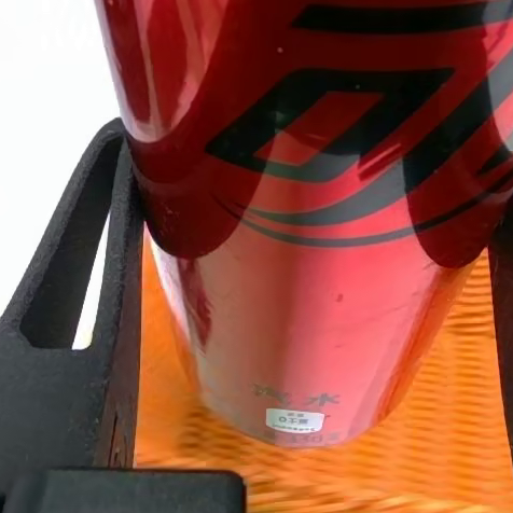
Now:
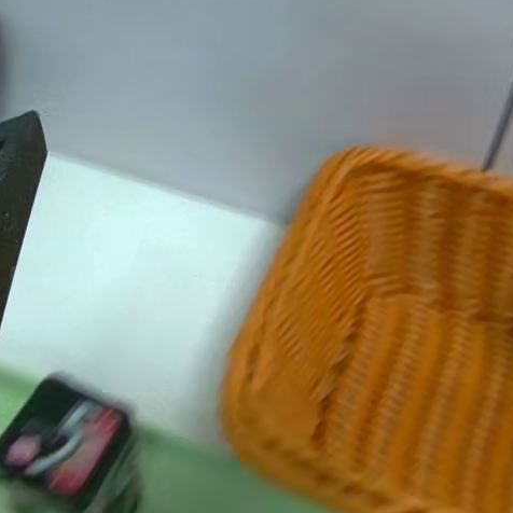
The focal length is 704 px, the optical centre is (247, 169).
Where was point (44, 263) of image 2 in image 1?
out of view
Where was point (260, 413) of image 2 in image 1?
hidden
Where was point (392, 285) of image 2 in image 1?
hidden
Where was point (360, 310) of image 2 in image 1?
hidden
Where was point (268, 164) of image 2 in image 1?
hidden
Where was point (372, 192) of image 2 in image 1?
hidden
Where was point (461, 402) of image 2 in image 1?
hidden
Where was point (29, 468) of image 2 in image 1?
out of view
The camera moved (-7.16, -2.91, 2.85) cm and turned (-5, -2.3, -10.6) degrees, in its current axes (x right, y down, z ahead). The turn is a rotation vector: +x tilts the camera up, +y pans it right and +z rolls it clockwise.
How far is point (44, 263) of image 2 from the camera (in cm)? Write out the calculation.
Same point in image 1: out of view, so can't triangulate
Estimated depth ≈ 43.2 cm
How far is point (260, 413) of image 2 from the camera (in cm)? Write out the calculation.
Same point in image 1: hidden, so can't triangulate
Estimated depth ≈ 26.5 cm
